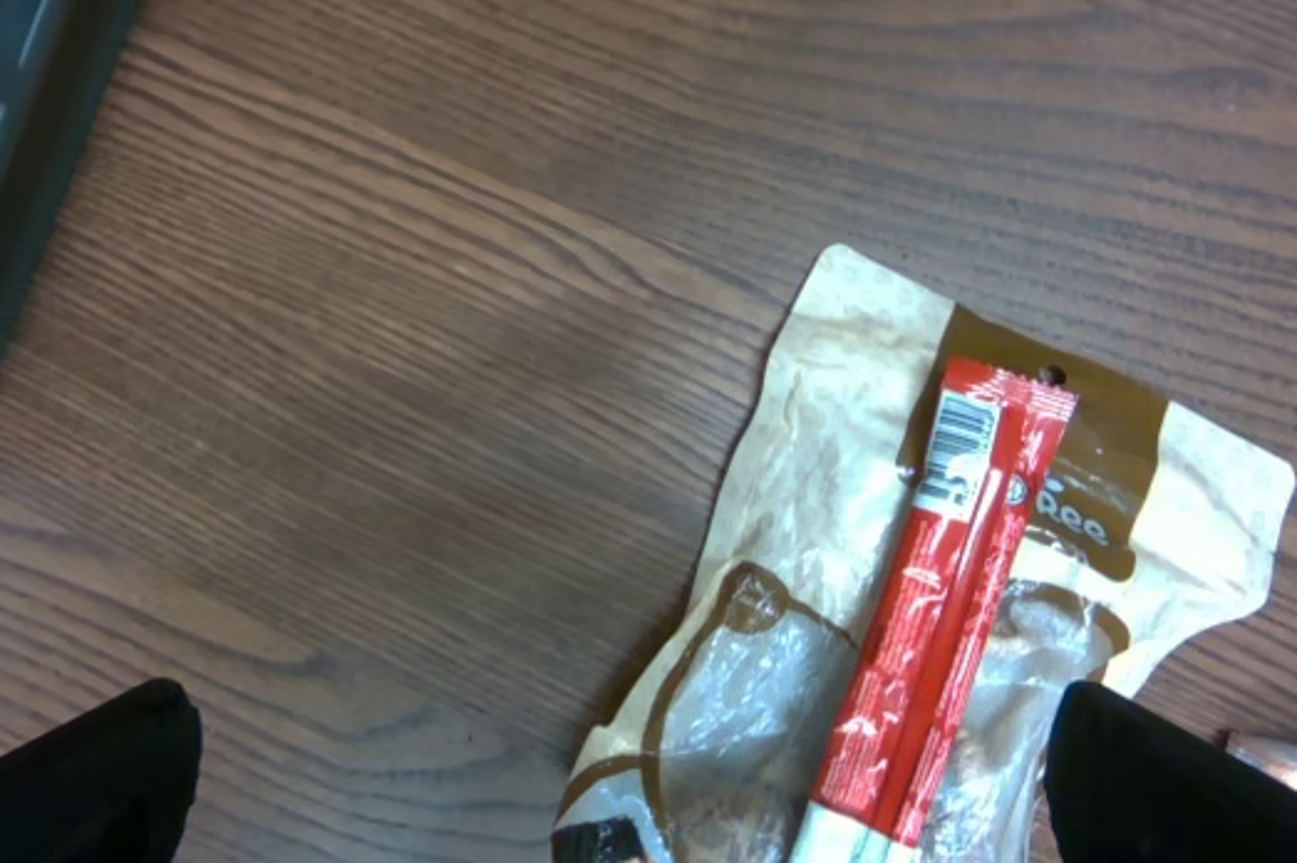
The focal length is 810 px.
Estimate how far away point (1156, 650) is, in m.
0.235
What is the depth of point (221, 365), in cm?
26.2
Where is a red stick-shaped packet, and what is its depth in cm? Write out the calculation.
Position in the image: (1003, 415)
Opposite edges: (873, 621), (981, 657)
Apparent size = √((981 - 873)² + (657 - 621)²) = 114 px
Actual size ≈ 2.8 cm
Depth = focal length × actual size / apparent size = 810 × 2.8 / 114 = 19.9 cm
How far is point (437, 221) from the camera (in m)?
0.259
